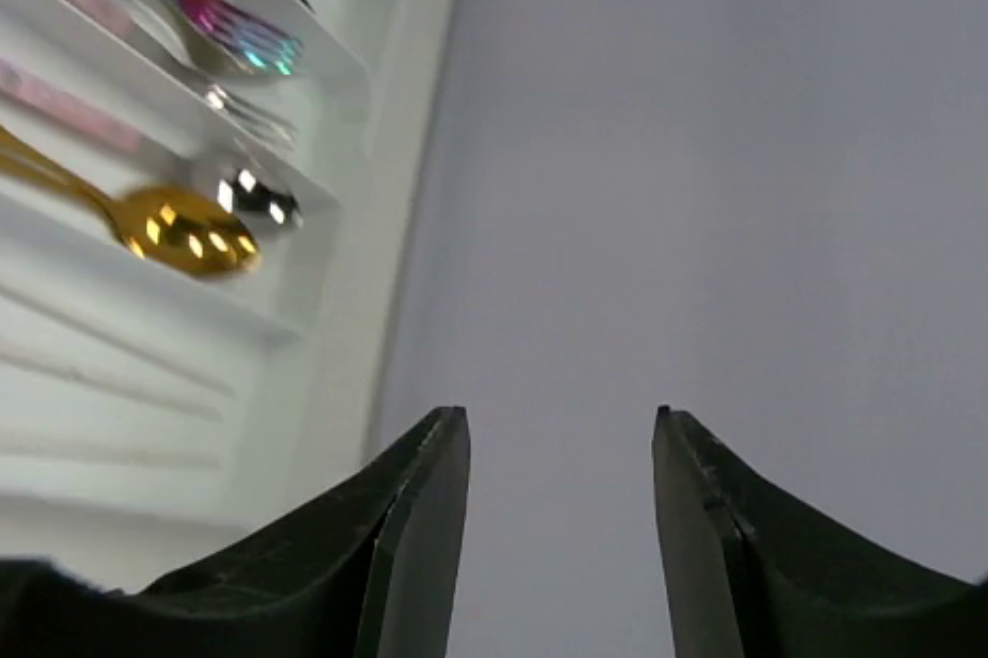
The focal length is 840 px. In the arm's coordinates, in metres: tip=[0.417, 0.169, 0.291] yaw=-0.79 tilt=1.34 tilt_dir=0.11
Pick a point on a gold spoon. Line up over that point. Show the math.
Gold spoon: at (182, 228)
Going straight down, the gripper lands: left of the image
Offset right in the image ≈ 0.157 m
Offset up in the image ≈ 0.062 m
Image right, in the arm's axes = (cos(yaw), sin(yaw)) = (cos(-0.79), sin(-0.79)) = (0.704, -0.710)
Image up, in the arm's axes = (-sin(yaw), cos(yaw)) = (0.710, 0.704)
Move = offset right × image right + offset up × image up = 0.157 × (0.704, -0.710) + 0.062 × (0.710, 0.704) = (0.155, -0.068) m
Target = tip + move = (0.417, 0.169) + (0.155, -0.068) = (0.572, 0.101) m
Length of the move = √(0.155² + (-0.068)²) = 0.169 m
Lined up to begin with (within 0.02 m)? 0.169 ≥ 0.02, so no
